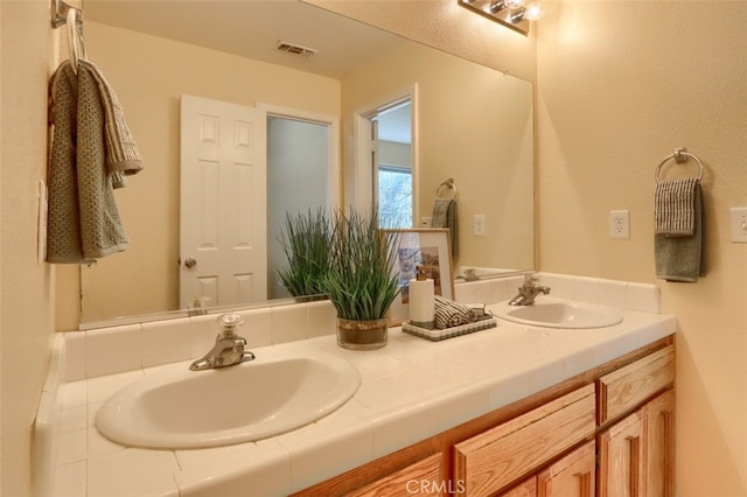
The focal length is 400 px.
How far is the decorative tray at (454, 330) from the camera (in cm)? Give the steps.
Edges: (402, 331), (497, 322)
Physical size ~ 28.3 cm
Size in the image = sqrt((497 - 402)**2 + (331 - 322)**2) = 95 px
Depth = focal length * physical size / size in the image = 400 * 28.3 / 95 = 119.2 cm
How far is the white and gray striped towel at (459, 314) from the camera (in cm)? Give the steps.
Edges: (434, 315), (478, 315)
Physical size ~ 13.6 cm
Size in the image = 478 - 434 = 44 px
Depth = focal length * physical size / size in the image = 400 * 13.6 / 44 = 123.6 cm
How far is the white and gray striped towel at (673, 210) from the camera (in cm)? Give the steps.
Edges: (676, 179), (676, 236)
Physical size ~ 18.6 cm
Size in the image = 236 - 179 = 57 px
Depth = focal length * physical size / size in the image = 400 * 18.6 / 57 = 130.5 cm
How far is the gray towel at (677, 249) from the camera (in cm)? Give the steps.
Edges: (696, 183), (695, 281)
Physical size ~ 32.3 cm
Size in the image = sqrt((696 - 695)**2 + (281 - 183)**2) = 98 px
Depth = focal length * physical size / size in the image = 400 * 32.3 / 98 = 131.8 cm
